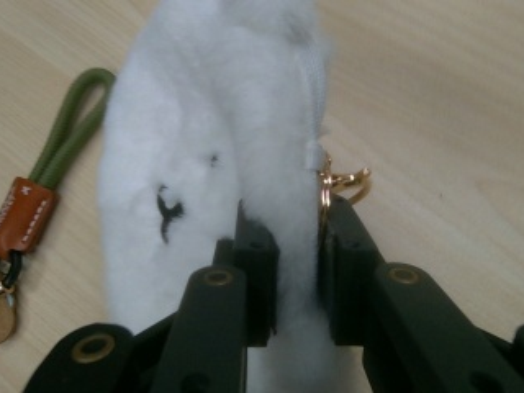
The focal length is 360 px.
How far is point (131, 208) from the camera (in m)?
0.154
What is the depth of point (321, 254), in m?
0.088
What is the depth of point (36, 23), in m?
0.201
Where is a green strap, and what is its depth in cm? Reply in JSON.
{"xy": [69, 135], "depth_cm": 18.6}
